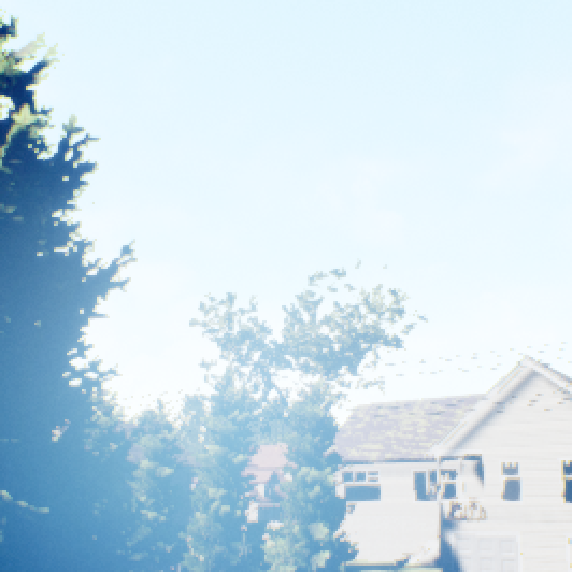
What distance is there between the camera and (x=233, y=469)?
36746 mm

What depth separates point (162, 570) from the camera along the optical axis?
36865mm

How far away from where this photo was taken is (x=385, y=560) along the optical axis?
40.6m

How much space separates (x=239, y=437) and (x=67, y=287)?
78.1 feet

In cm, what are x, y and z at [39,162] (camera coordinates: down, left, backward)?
(-243, 503, -1419)

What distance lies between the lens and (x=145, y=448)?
40.5 m

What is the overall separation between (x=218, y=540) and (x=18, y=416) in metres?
25.6

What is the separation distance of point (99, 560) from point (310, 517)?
1990cm

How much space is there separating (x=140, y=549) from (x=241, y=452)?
23290mm

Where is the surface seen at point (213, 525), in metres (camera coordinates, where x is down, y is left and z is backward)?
(12.97, 3.88, -35.65)

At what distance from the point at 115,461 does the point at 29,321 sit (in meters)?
3.49

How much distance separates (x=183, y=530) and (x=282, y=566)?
9743 millimetres

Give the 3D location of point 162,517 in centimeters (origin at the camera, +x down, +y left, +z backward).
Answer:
(1337, 710, -3808)

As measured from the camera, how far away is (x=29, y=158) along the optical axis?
45.8 ft

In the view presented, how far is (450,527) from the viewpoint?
33.8m

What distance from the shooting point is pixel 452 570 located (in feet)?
109

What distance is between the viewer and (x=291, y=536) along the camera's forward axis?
32.5 meters

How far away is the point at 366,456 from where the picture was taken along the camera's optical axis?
4316 centimetres
